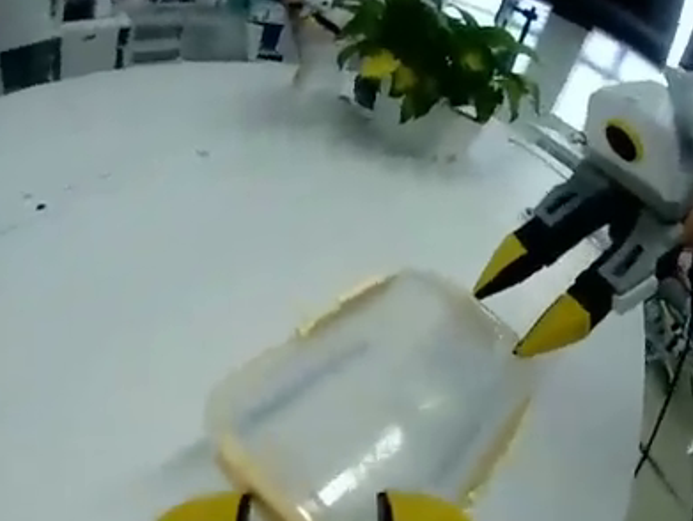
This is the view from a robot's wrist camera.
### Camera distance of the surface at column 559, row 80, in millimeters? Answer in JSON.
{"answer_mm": 4382}

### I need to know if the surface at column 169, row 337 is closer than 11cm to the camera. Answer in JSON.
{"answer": false}

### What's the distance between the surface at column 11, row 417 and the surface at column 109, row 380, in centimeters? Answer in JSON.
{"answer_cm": 7}

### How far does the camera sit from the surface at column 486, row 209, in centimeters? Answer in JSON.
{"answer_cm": 57}

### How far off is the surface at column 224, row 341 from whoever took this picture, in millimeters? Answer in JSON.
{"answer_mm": 234}

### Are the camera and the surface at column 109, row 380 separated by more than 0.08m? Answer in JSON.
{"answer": true}

